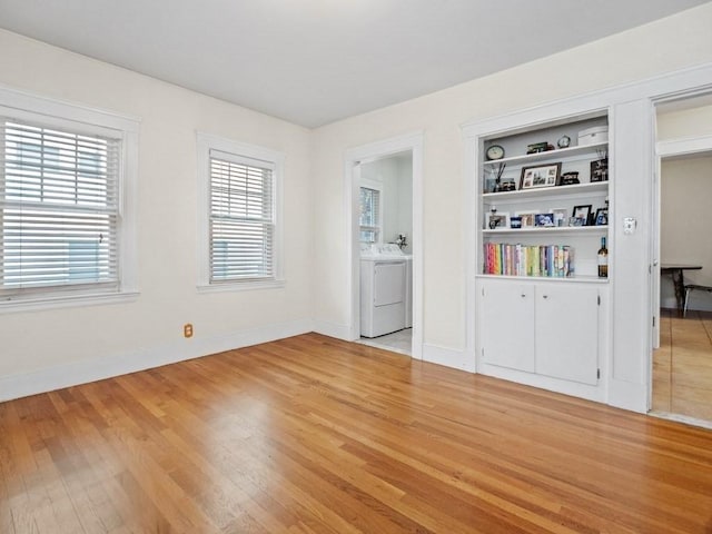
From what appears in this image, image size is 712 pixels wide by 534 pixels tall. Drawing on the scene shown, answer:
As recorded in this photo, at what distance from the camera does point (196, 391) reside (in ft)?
9.33

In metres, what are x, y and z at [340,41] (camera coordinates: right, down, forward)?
(-0.11, -1.68, 2.72)

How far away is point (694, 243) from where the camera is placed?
6.50 metres

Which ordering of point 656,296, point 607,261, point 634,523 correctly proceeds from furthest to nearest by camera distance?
1. point 656,296
2. point 607,261
3. point 634,523

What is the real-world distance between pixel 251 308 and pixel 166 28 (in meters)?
2.71

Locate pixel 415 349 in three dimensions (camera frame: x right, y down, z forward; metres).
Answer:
(0.61, 0.84, 3.72)

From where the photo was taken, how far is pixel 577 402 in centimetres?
266

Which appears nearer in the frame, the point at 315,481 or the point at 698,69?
the point at 315,481

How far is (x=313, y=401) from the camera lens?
2.65 metres

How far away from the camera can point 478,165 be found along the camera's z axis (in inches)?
129

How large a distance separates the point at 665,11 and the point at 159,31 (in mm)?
3375

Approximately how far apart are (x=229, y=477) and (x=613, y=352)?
261cm

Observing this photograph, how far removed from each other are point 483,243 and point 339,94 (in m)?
2.04

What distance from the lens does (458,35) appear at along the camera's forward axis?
2.62 m

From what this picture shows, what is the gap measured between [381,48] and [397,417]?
106 inches

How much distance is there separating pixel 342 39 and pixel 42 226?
2.67 metres

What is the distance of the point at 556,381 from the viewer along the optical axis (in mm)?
2852

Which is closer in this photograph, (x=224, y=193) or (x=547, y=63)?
(x=547, y=63)

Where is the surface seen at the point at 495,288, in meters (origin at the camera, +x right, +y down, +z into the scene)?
(1.21, 0.19, 3.18)

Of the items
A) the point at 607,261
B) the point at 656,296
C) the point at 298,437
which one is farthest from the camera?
the point at 656,296

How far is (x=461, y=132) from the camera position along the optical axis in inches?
132

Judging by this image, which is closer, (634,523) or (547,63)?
(634,523)

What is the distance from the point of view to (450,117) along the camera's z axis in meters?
3.45
